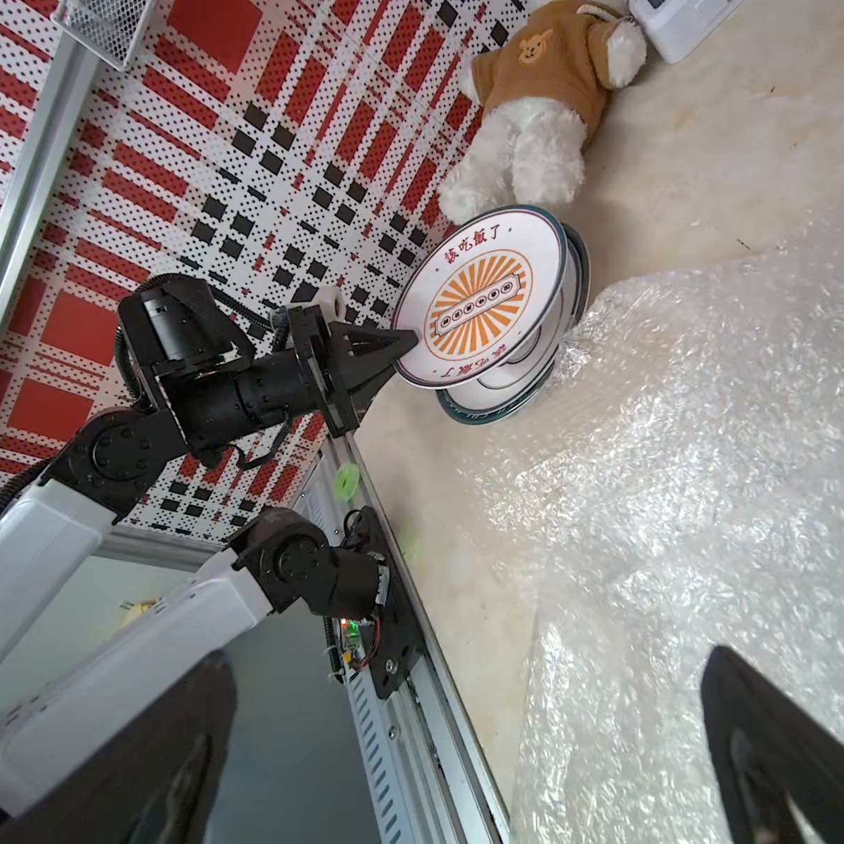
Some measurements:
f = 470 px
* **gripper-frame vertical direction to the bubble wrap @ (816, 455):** down
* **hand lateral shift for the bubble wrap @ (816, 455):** 18.6 cm right
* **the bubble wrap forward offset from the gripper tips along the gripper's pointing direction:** 14.9 cm
